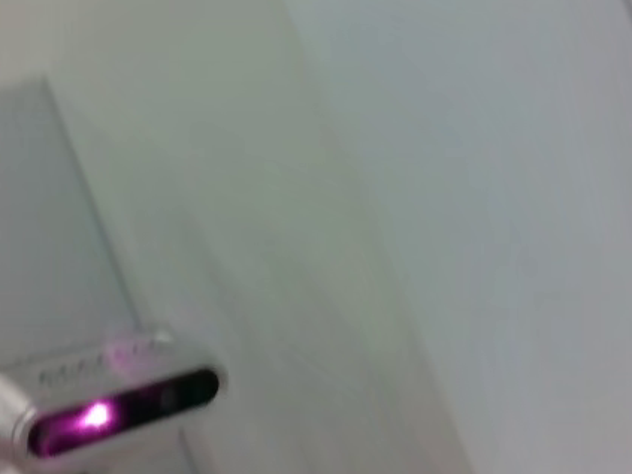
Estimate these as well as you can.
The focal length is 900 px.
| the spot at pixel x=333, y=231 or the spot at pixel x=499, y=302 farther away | The spot at pixel x=333, y=231 |
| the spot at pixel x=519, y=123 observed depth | 25.9 inches |
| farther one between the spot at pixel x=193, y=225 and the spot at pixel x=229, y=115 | The spot at pixel x=193, y=225 |
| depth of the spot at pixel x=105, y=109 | 57.2 inches |
